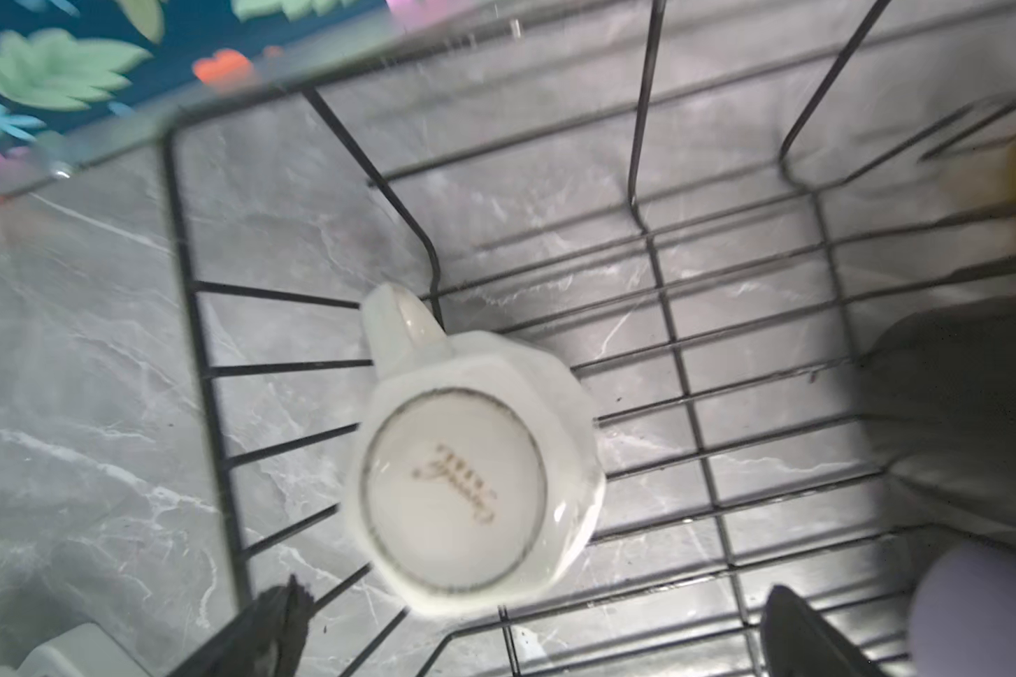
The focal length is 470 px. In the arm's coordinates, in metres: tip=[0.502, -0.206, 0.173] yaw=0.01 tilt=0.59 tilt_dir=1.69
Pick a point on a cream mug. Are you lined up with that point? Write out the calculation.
Cream mug: pixel (477, 477)
Spot straight below the gripper: (532, 586)
Offset right in the picture ~ -0.014 m
Offset up in the picture ~ 0.024 m
Picture right, in the arm's axes = (cos(yaw), sin(yaw)) = (cos(0.01), sin(0.01)) = (1.000, 0.010)
Picture up, in the arm's axes = (-sin(yaw), cos(yaw)) = (-0.010, 1.000)
Move = offset right * picture right + offset up * picture up = -0.014 * (1.000, 0.010) + 0.024 * (-0.010, 1.000) = (-0.014, 0.024) m
Goal = tip + move = (0.502, -0.206) + (-0.014, 0.024) = (0.488, -0.182) m
Length of the move = sqrt((-0.014)**2 + 0.024**2) = 0.028 m
Lined up (within 0.02 m)? 0.028 >= 0.02, so no
